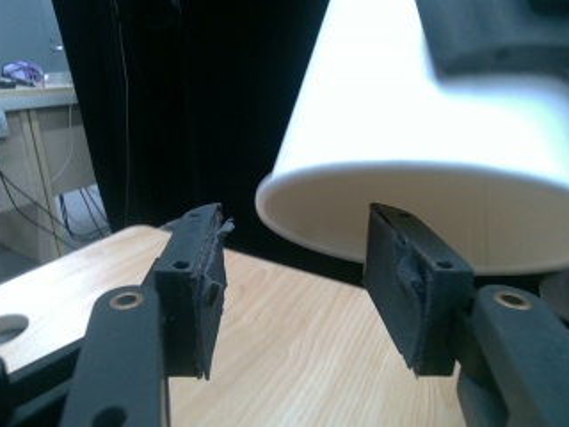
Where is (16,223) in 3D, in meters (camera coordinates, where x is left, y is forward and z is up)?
(1.102, 1.493, -0.040)

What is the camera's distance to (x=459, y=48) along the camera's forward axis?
78 mm

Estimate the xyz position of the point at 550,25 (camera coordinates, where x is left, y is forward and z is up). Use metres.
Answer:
(-0.052, 0.079, 0.037)

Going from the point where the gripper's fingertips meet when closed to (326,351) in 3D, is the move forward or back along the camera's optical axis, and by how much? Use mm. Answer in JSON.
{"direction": "forward", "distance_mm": 231}

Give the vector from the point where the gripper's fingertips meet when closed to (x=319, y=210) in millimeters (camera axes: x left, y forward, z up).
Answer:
(-10, 19, 7)

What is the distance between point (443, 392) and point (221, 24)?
1.045m

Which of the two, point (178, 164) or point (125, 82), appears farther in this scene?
point (178, 164)

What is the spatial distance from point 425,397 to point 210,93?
1043 millimetres

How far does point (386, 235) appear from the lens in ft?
0.306

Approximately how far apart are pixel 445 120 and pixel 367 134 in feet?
0.051

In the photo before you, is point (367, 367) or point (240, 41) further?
point (240, 41)

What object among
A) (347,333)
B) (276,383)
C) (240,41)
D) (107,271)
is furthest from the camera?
(240,41)

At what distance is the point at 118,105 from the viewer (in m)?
1.229

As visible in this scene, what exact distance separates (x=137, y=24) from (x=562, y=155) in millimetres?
1307

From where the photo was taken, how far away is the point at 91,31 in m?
1.155

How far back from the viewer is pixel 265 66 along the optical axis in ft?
3.387

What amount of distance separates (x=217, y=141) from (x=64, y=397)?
1180mm

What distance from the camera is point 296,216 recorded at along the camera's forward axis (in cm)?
12.7

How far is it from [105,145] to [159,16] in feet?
1.504

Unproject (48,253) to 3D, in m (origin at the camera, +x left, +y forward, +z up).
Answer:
(0.966, 1.499, -0.164)

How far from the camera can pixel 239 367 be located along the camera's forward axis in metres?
0.320

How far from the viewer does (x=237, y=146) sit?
3.832ft

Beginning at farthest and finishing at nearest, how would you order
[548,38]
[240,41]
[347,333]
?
[240,41] → [347,333] → [548,38]

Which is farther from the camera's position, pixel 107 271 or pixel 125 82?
pixel 125 82

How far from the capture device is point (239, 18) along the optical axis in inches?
40.31

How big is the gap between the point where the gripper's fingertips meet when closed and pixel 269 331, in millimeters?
274

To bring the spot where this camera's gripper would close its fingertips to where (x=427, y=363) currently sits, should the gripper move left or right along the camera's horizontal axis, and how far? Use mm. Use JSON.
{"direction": "right", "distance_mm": 27}
